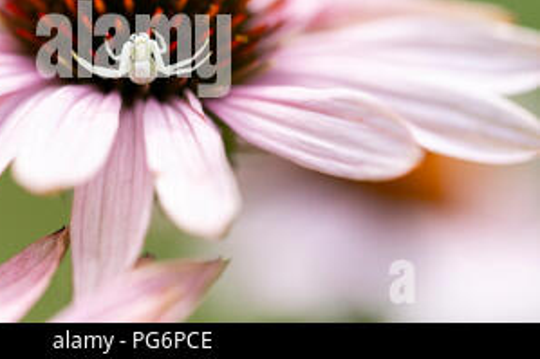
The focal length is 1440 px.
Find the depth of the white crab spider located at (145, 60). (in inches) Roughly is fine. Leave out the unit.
6
